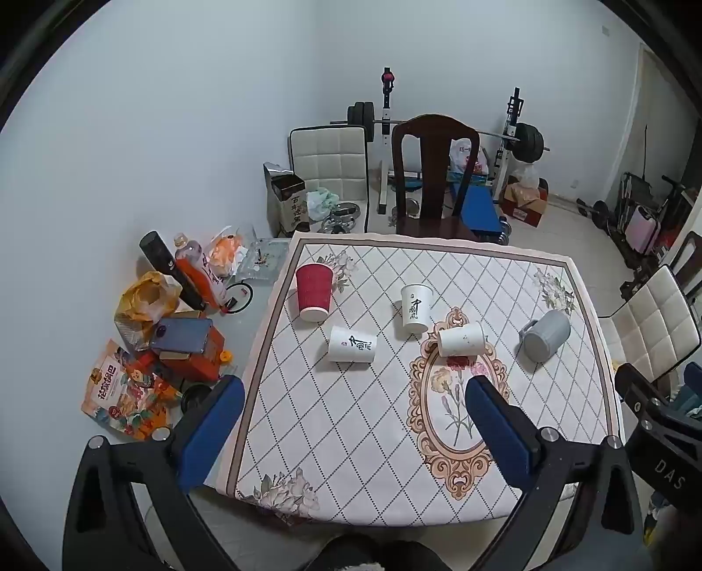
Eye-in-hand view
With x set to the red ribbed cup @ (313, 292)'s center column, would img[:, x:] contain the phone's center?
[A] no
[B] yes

A

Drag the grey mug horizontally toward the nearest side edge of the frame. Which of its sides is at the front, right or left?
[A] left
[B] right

B

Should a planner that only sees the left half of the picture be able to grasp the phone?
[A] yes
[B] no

A

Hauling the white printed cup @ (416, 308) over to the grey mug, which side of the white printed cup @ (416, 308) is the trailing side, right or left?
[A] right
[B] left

B

